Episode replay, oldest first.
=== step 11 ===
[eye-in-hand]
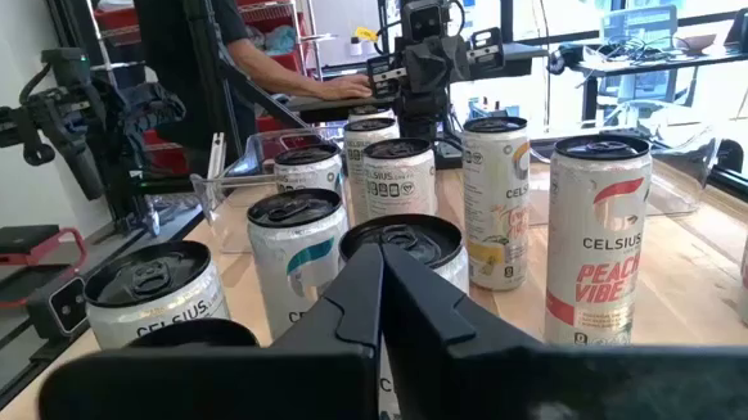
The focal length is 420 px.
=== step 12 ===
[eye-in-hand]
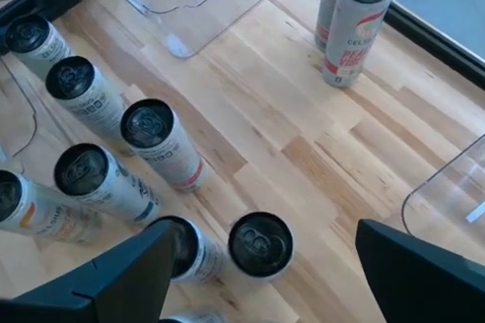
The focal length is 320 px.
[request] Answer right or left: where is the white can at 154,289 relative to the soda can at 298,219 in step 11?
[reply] Left.
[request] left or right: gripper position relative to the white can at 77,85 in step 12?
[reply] Right.
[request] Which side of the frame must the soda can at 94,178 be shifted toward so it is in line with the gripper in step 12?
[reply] Right.
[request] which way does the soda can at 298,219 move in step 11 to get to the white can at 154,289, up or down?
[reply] Down.
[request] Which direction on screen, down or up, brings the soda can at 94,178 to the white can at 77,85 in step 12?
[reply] Up.
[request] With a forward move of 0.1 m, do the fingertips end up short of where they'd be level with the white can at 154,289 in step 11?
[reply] No.
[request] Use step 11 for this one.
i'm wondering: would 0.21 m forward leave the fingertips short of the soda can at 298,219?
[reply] No.
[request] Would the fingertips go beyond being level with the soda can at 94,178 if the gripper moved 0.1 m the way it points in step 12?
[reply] No.
